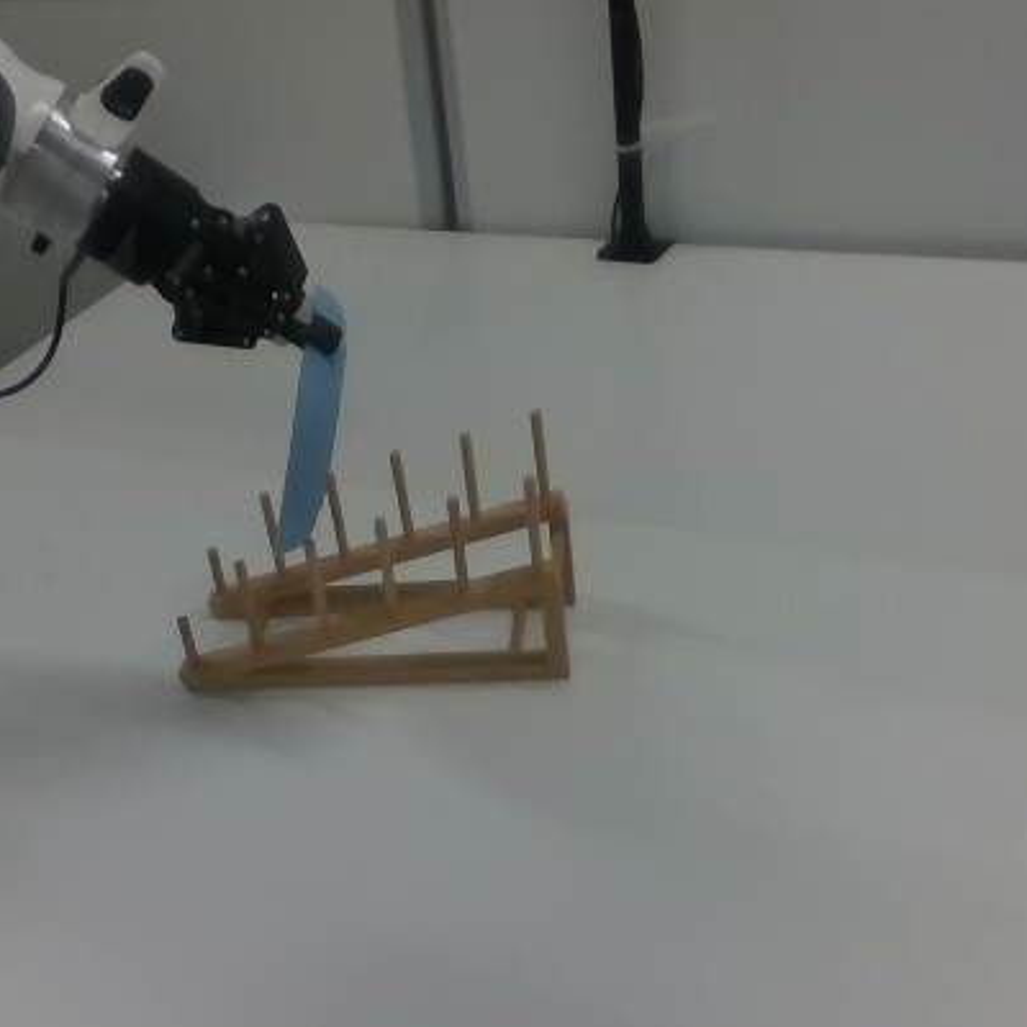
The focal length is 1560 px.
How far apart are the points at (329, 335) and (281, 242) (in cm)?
7.4
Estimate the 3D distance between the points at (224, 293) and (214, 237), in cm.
4.7
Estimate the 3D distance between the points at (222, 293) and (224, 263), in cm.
2.7
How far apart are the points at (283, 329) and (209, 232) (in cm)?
8.7
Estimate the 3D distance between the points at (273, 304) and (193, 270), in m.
0.056
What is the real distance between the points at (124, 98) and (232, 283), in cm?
13.1
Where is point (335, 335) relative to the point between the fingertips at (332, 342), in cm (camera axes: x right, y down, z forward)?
0.2, -0.4, -0.7
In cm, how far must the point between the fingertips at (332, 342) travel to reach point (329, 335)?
1.5
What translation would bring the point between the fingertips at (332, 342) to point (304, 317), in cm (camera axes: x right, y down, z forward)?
-1.8, -1.4, -2.3
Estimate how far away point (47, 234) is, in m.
0.977
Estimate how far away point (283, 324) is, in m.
1.042
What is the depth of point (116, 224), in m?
0.968
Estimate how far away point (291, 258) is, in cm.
101.6
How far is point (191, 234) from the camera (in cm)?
99.2
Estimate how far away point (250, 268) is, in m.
1.010
